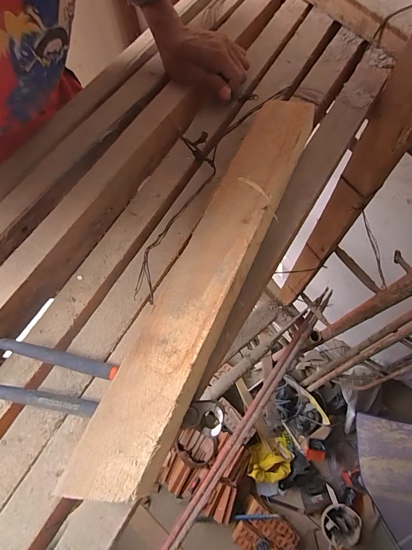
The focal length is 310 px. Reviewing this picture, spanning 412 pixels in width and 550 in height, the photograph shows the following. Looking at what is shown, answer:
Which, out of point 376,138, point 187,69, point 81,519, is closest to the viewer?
point 81,519

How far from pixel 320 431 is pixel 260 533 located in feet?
2.606

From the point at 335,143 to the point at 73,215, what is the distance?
313 millimetres

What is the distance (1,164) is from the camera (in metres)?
0.378

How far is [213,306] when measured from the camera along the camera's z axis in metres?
0.249

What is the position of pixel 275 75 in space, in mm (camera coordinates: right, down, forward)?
(92, -265, 409)

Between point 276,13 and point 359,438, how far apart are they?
2.628 m

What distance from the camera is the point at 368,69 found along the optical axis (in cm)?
39.6

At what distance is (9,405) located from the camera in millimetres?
300

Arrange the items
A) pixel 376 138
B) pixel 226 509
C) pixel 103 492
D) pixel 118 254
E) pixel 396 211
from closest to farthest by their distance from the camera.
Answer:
pixel 103 492
pixel 118 254
pixel 376 138
pixel 396 211
pixel 226 509

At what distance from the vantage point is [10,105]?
26.1 centimetres

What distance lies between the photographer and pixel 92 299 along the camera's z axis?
0.332 m

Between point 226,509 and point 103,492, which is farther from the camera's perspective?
point 226,509

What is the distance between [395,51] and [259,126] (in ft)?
0.723

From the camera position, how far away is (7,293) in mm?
308

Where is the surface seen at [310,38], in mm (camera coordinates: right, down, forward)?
(143, -325, 423)

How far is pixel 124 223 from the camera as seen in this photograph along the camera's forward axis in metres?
0.360

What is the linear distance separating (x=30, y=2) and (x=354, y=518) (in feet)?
9.736

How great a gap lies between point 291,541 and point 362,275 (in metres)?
2.233

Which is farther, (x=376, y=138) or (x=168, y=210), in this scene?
(x=376, y=138)

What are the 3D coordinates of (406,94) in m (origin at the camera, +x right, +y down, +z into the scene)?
(0.233, -0.209, 0.358)

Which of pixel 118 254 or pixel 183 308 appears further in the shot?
pixel 118 254

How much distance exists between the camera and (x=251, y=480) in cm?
241.2
